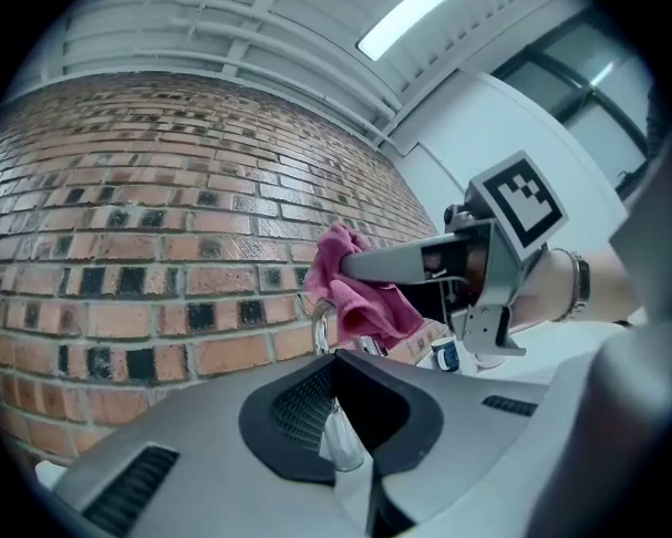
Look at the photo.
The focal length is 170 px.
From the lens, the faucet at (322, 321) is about 211mm away.
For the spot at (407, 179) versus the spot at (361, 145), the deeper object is the spot at (407, 179).
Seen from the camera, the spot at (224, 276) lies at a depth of 250mm.
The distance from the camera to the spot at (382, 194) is 869mm.
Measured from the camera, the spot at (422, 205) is 1403mm away.
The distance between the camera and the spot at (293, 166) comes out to 503mm.
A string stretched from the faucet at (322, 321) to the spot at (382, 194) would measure 865mm.
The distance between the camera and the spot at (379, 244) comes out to 592mm.
